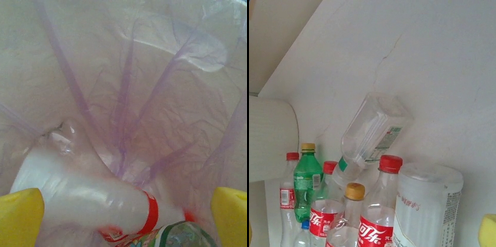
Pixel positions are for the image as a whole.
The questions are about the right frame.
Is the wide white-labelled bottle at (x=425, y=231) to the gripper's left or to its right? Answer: right
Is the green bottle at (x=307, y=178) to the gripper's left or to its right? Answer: left
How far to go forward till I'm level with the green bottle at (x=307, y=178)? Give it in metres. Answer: 0.313
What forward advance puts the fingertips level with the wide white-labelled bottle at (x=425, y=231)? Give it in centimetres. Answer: 9.9
